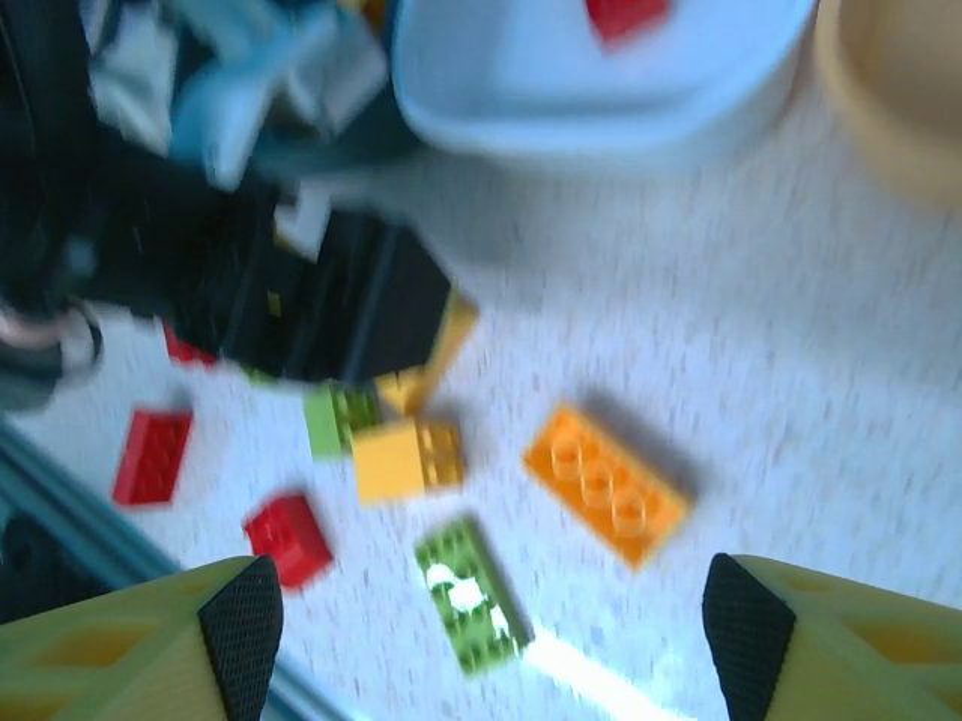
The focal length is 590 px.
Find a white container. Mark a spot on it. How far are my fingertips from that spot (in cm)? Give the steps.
Where the fingertips would meet: at (491, 584), depth ~ 9.3 cm
White container: at (508, 81), depth ~ 29.5 cm
Forward = object depth - fingertip depth = 29.5 - 9.3 = 20.2 cm
Right of the fingertips ~ 1.2 cm
Down from the fingertips ~ -17.8 cm
Straight-line distance = sqrt(forward**2 + right**2 + down**2) = sqrt(20.2**2 + 1.2**2 + (-17.8)**2) = 27.0 cm
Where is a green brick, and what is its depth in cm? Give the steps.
Position in the image: (489, 634)
Opposite edges: (436, 530), (501, 662)
Span in the image = sqrt((501 - 436)**2 + (662 - 530)**2) = 147 px
Physical span ~ 6.3 cm
Distance = focal length * physical span / span in the image = 590 * 6.3 / 147 = 25.3 cm
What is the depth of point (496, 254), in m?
0.290
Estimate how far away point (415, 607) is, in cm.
28.8
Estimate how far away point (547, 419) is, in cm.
26.6
